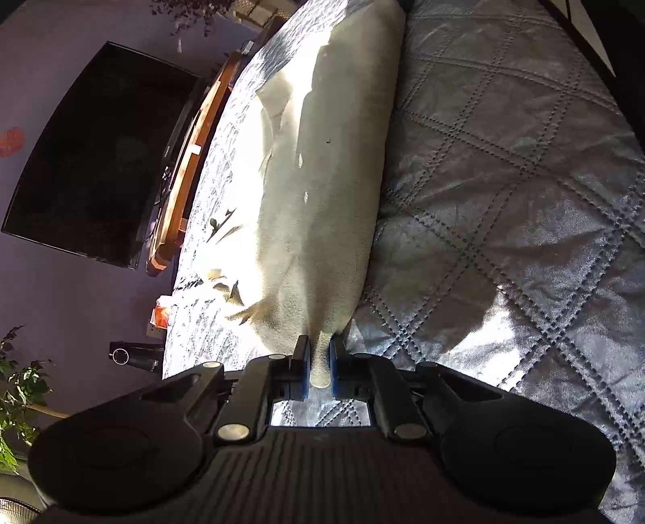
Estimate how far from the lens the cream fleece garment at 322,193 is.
Approximately 16.5 cm.

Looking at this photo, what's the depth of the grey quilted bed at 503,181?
Roughly 10.6 cm from the viewpoint.

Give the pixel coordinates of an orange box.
161,315

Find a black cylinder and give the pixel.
120,355

